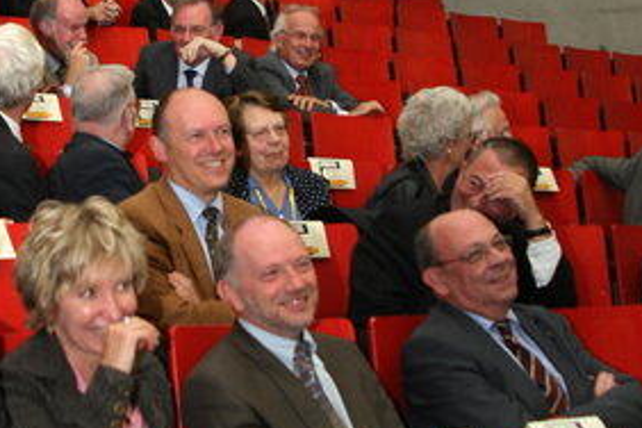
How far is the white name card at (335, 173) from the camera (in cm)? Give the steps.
Opposite edges: (309, 169), (355, 172)
True size ≈ 14.6 cm
Apparent size = √((355 - 309)² + (172 - 169)²) = 46 px
Focal length ≈ 1560 px
Distance = focal length · true size / apparent size = 1560 · 14.6 / 46 = 495.1 cm
